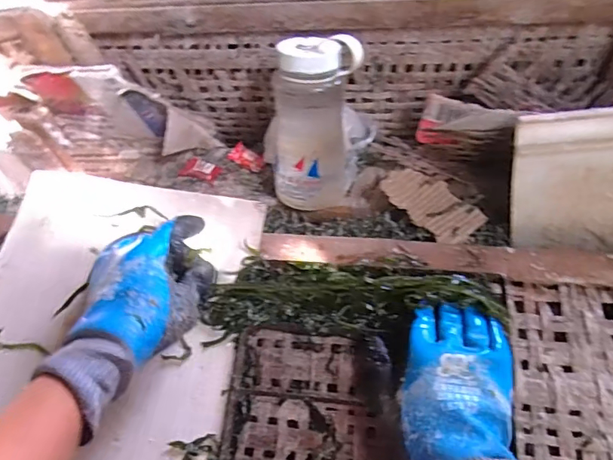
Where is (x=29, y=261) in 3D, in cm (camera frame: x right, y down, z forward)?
(-26.0, 2.9, 46.4)

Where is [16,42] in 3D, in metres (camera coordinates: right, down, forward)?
(-0.362, -0.235, 0.620)

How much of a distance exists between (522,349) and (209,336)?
0.902 feet

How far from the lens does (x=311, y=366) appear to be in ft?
1.442

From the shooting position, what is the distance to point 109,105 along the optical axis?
0.634 m

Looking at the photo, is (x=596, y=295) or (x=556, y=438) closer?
(x=556, y=438)

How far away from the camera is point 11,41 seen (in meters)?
0.617

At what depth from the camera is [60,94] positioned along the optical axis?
0.616 meters

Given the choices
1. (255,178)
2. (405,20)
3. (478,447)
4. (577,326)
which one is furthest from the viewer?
(255,178)

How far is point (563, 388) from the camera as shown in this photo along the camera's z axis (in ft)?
1.312

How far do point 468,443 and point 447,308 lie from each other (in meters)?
0.114

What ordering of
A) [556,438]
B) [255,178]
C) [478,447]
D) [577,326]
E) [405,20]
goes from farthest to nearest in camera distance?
1. [255,178]
2. [405,20]
3. [577,326]
4. [556,438]
5. [478,447]

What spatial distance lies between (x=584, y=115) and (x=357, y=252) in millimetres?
241

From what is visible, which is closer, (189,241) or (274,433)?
(274,433)

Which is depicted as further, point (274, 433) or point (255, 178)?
point (255, 178)

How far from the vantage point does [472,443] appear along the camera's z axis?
0.320m

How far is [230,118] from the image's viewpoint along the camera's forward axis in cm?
71.6

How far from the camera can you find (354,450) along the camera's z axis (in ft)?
1.328

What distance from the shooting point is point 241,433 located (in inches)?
16.81

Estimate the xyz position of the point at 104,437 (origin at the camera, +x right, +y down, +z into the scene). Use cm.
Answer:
(-16.3, 16.7, 39.7)

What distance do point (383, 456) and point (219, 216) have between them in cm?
26.6

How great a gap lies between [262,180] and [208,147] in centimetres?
10.4

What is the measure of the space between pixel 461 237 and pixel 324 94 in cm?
21.1
